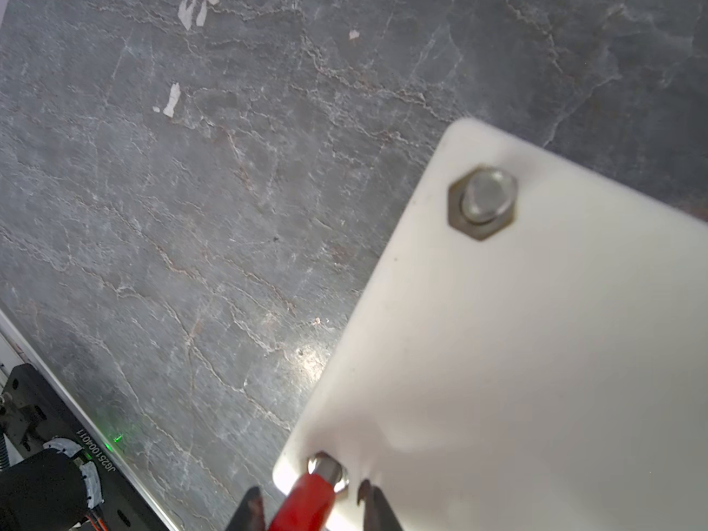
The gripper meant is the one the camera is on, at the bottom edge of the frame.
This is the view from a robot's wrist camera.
Prompt: Lining up with the box seen at (576, 409) — what's the left/right and up/down move for the gripper (m)? Return JSON. Count right and down as positive.
Response: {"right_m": 0.058, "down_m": -0.033}

Prompt: Need depth of the box seen at (576, 409) from the camera. [m] Return JSON.
Response: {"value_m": 0.079}

